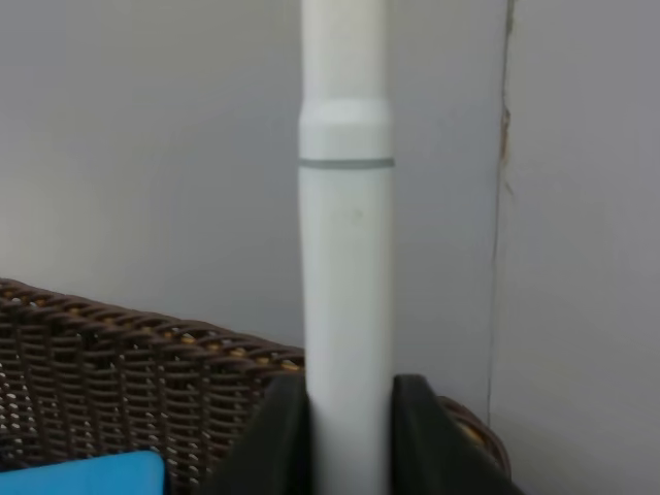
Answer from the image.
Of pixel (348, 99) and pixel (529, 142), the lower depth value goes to pixel (348, 99).
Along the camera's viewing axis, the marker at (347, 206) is 8.3 centimeters out.
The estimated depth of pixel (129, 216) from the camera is 32.3 centimeters.
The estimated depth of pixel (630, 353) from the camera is 22.5 centimeters.
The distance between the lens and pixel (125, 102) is 28.0 centimeters.
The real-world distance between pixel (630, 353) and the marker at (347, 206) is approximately 18.1 centimeters.
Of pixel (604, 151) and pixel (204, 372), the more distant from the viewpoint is pixel (204, 372).
